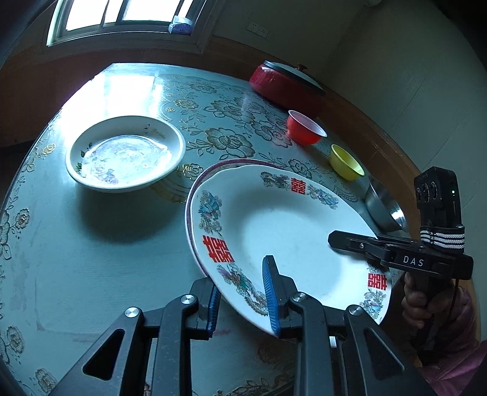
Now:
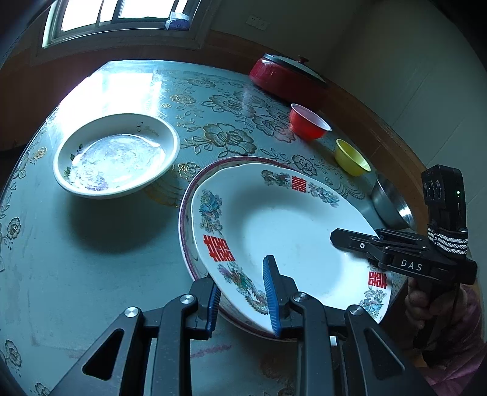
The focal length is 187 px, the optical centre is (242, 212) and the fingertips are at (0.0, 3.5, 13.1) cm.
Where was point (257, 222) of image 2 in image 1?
[256, 223]
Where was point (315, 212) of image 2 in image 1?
[314, 214]
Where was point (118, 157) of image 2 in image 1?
[126, 156]
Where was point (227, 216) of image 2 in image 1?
[226, 217]
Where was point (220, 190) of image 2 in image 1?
[220, 191]
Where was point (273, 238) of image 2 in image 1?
[272, 239]
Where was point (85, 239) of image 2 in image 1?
[95, 229]
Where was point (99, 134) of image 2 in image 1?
[108, 134]
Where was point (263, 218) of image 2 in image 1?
[263, 219]
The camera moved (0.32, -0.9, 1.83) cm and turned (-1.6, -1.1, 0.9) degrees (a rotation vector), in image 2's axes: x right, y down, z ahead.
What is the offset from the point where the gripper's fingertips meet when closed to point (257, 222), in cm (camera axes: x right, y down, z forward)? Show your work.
Same point in image 1: (256, 223)
Lens distortion: small
Without the rotation = (256, 223) rotated by (1.6, 1.1, -0.9) degrees = (260, 218)
Parallax in y = 218 - 222 = -4 px, too small to triangulate
Estimated depth ~ 17.7 cm
Right of the camera = (x - centre x) * depth / focal length = (257 - 242) * 17.7 / 187 = 1.4 cm
Down from the camera = (y - centre y) * depth / focal length = (222 - 212) * 17.7 / 187 = 0.9 cm
From the fingertips = (right, down, depth) - fingertips = (1.4, 0.9, 17.7) - (0.0, 3.5, 13.1) = (1.4, -2.6, 4.6) cm
Is that point where the fingertips would close? no
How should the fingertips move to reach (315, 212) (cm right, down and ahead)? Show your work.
Same point in image 1: (314, 214)
Lens distortion: small
Without the rotation = (314, 214) rotated by (1.6, 1.1, -0.9) degrees = (318, 208)
Parallax in y = 208 - 212 = -4 px, too small to triangulate
Estimated depth ~ 20.9 cm
Right of the camera ~ 8.7 cm
Down from the camera ~ 0.0 cm
From the fingertips = (right, down, depth) - fingertips = (8.7, 0.0, 20.9) - (0.0, 3.5, 13.1) = (8.7, -3.5, 7.8) cm
Is that point where the fingertips would close? no
